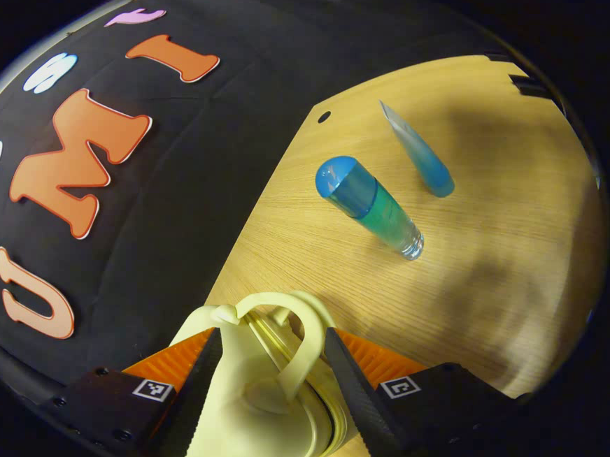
Of the point at <206, 138> and the point at <143, 172>, the camera is farther from the point at <206, 138>.
The direct distance between the point at <114, 349> and the point at <222, 191> works out to 722 millimetres.
Measured from the camera, the point at <208, 247> is 642 millimetres away.
In this photo, of the point at <166, 158> and the point at <217, 179>, the one closer to the camera is the point at <166, 158>.
The range from the camera to the point at <222, 191> is 657 millimetres.
Seen from the camera, the point at <114, 349> lies at a depth of 420 millimetres.
